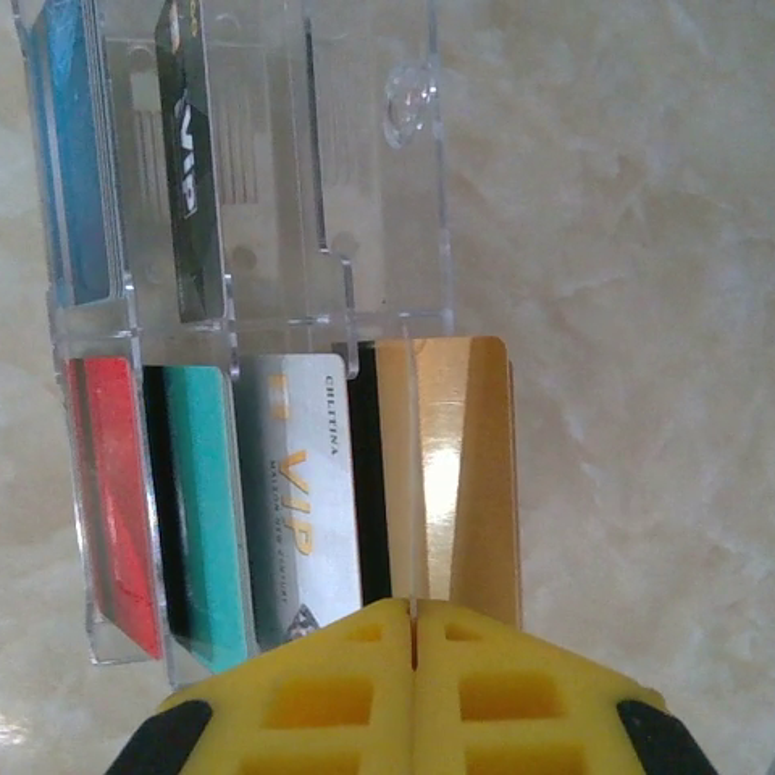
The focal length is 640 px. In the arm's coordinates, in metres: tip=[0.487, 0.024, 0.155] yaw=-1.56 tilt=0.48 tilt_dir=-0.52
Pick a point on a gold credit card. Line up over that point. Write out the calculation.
Gold credit card: pixel (454, 469)
Spot straight below the gripper: (348, 540)
Gap right in the picture ≈ 0.020 m
Gap up in the picture ≈ 0.018 m
Picture right, in the arm's axes = (cos(yaw), sin(yaw)) = (cos(-1.56), sin(-1.56)) = (0.011, -1.000)
Picture up, in the arm's axes = (-sin(yaw), cos(yaw)) = (1.000, 0.011)
Move = gap right × picture right + gap up × picture up = 0.020 × (0.011, -1.000) + 0.018 × (1.000, 0.011) = (0.018, -0.020) m
Goal = tip + move = (0.487, 0.024) + (0.018, -0.020) = (0.505, 0.004) m
Distance to move = √(0.018² + (-0.020)²) = 0.027 m
Lined up already (within 0.02 m)? 0.027 ≥ 0.02, so no
